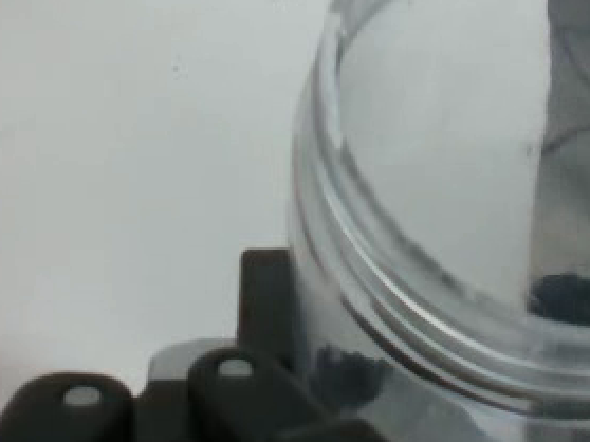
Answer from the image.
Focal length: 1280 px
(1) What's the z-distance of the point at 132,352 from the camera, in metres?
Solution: 0.397 metres.
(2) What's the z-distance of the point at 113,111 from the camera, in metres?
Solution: 0.429 metres.
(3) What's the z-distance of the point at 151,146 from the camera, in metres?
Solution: 0.428 metres.
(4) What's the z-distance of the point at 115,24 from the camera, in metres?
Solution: 0.444 metres.
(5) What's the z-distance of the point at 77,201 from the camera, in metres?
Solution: 0.413 metres.
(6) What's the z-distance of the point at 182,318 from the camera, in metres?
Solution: 0.406 metres.
